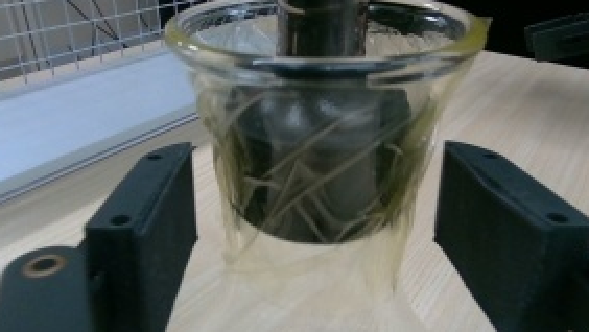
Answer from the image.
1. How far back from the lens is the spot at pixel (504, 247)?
Estimated at 8.0 centimetres.
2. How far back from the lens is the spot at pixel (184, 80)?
Estimated at 41.5 centimetres.
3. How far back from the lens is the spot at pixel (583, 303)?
Estimated at 6.9 centimetres.
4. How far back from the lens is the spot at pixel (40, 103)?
Estimated at 36.2 centimetres.
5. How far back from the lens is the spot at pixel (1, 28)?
Estimated at 137.9 centimetres.
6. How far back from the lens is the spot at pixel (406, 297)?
Estimated at 21.0 centimetres.
